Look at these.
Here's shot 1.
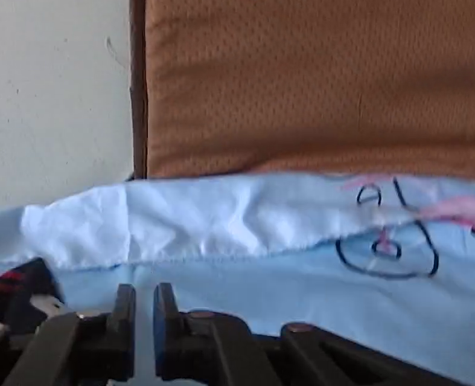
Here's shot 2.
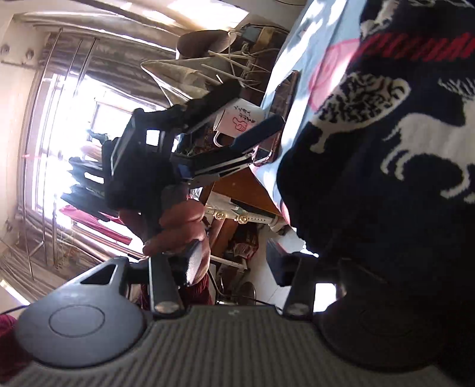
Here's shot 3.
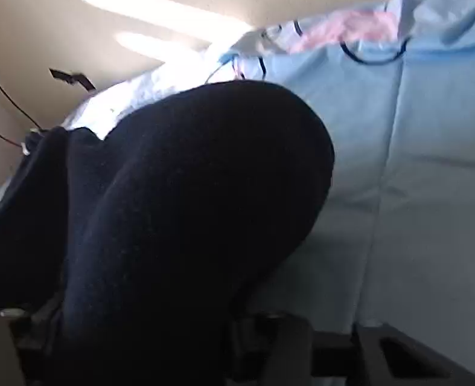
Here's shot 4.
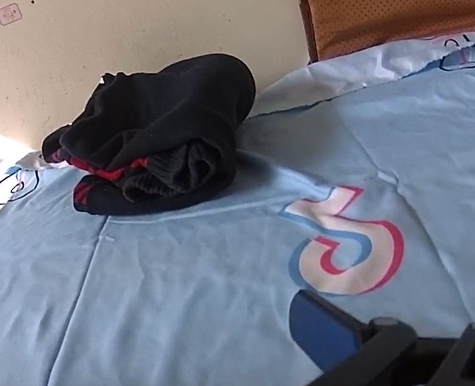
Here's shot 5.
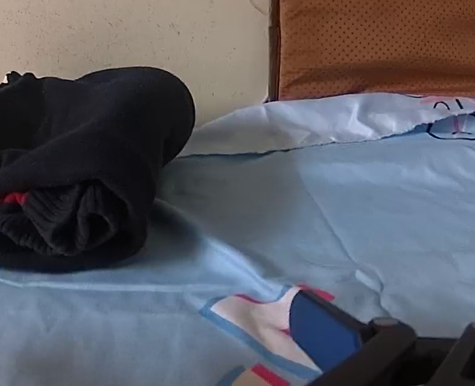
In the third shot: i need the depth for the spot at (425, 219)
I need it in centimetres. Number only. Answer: 18.3
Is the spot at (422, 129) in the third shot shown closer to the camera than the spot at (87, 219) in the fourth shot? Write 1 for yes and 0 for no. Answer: 1
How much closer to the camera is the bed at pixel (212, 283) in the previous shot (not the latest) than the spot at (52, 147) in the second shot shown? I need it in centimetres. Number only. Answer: 187.0
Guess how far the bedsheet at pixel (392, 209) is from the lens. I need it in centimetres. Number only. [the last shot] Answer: 28.8
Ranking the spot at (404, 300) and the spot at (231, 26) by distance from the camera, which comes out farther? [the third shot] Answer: spot at (231, 26)
